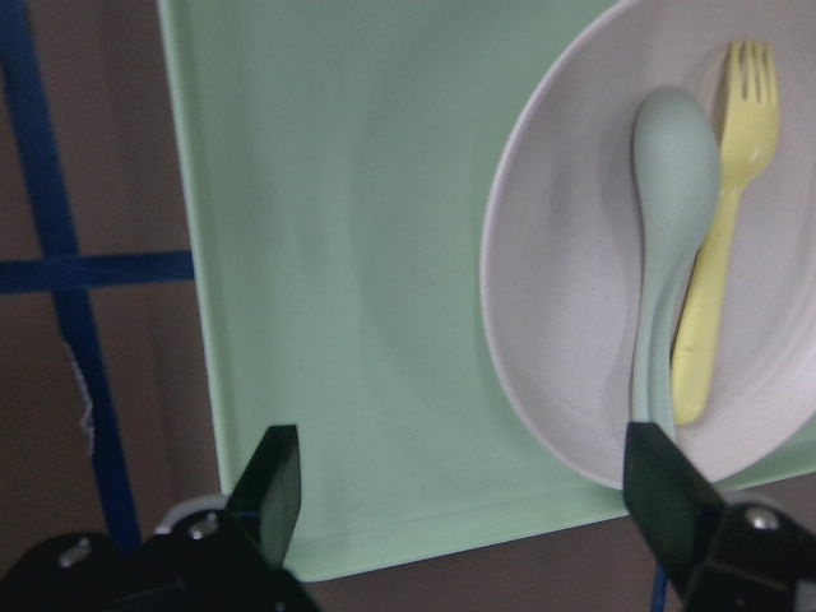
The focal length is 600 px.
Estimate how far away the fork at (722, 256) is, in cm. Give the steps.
Actual span ≈ 15.8 cm
Edge pixels: (692, 421), (762, 46)
Span in pixels = √((762 - 692)² + (421 - 46)²) = 381 px
Distance = focal length × actual span / span in pixels = 600 × 15.8 / 381 = 24.9 cm
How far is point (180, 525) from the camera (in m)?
0.101
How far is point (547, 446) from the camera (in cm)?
23.8
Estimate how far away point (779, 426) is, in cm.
26.6
